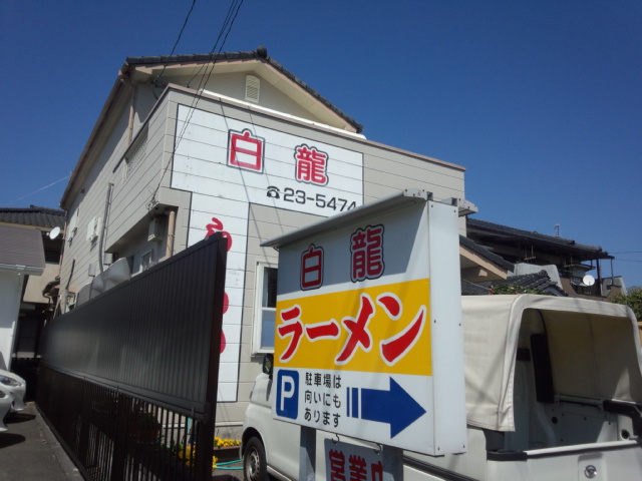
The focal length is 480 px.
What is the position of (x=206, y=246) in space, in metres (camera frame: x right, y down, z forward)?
(-0.80, 0.04, 3.36)

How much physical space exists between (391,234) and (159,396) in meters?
2.39

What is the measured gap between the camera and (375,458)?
2592 mm

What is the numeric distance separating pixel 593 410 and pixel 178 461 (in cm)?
351

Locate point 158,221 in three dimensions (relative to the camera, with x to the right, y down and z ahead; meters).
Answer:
(-2.81, -0.32, 8.38)

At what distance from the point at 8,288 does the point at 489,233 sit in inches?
665

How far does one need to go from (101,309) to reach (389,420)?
212 inches

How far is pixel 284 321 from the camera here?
3432 millimetres

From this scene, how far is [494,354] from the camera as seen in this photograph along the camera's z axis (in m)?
3.50

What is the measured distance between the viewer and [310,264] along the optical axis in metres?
3.22

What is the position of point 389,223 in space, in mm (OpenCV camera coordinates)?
(373, -90, 2625)

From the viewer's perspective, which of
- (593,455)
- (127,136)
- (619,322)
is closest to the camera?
(593,455)

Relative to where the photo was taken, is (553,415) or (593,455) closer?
(593,455)

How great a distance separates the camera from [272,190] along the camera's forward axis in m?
8.98

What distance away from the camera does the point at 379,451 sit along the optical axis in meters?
2.61

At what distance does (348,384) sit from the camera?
271 centimetres

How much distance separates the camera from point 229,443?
748 centimetres

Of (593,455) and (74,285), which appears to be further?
(74,285)

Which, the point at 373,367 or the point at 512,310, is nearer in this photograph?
the point at 373,367

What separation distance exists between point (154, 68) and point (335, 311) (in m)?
10.1

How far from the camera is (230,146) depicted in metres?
8.70

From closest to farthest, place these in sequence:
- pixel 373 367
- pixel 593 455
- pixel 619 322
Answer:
pixel 373 367
pixel 593 455
pixel 619 322

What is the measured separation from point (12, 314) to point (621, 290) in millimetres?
22055
